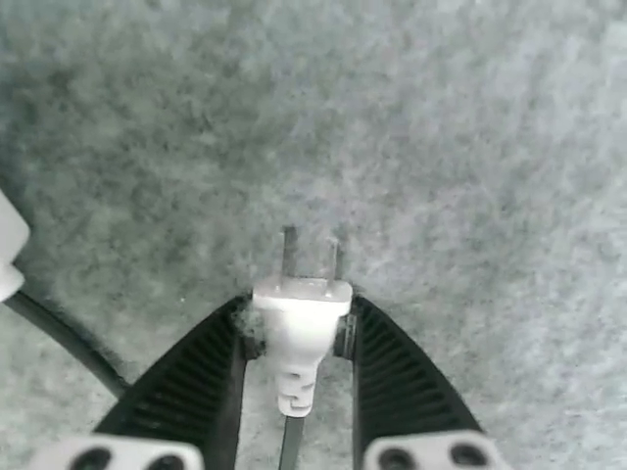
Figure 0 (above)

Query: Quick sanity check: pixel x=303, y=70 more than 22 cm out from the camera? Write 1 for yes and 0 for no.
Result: 0
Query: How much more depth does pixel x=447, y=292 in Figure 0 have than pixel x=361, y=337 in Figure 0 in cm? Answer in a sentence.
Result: The range offset of pixel x=447, y=292 in Figure 0 beyond pixel x=361, y=337 in Figure 0 is 2.1 cm.
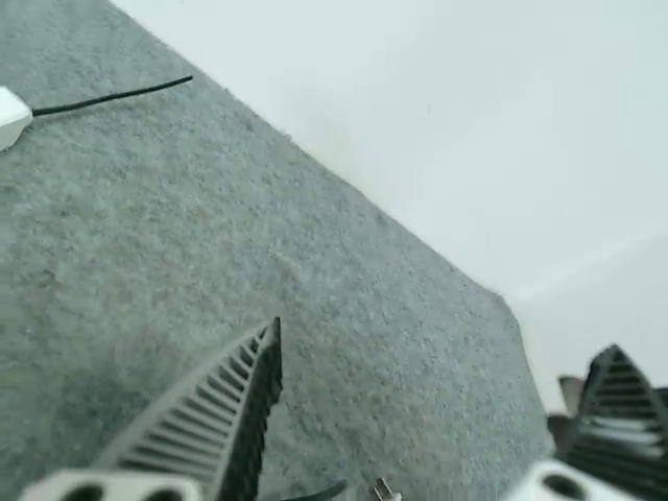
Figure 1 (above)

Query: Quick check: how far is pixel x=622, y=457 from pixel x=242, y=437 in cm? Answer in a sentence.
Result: The distance separating pixel x=622, y=457 and pixel x=242, y=437 is roughly 6.4 cm.
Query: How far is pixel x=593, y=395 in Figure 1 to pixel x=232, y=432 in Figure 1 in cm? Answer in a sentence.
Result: As the crow flies, pixel x=593, y=395 in Figure 1 to pixel x=232, y=432 in Figure 1 is 6.9 cm.
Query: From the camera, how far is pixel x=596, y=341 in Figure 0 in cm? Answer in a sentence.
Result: The camera is separated from pixel x=596, y=341 in Figure 0 by 14.2 cm.
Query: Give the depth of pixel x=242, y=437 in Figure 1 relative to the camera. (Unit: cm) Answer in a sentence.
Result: Pixel x=242, y=437 in Figure 1 has a depth from the camera of 9.0 cm.
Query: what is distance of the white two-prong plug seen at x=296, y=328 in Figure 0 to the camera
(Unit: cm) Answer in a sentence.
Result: Relative to the camera, the white two-prong plug seen at x=296, y=328 in Figure 0 sits at a depth of 11.5 cm.
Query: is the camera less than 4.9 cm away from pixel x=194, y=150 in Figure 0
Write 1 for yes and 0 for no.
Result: 0
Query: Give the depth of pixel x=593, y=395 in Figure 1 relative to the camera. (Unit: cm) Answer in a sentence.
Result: Measured from the camera, pixel x=593, y=395 in Figure 1 is 9.1 cm away.
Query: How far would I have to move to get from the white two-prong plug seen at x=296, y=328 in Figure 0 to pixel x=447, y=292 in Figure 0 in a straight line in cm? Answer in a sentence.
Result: The white two-prong plug seen at x=296, y=328 in Figure 0 and pixel x=447, y=292 in Figure 0 sit about 4.7 cm from each other.
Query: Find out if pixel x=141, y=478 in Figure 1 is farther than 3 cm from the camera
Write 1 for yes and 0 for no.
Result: 1
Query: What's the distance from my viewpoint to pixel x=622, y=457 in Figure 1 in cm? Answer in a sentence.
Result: Looking through the camera, pixel x=622, y=457 in Figure 1 is about 7.4 cm away.
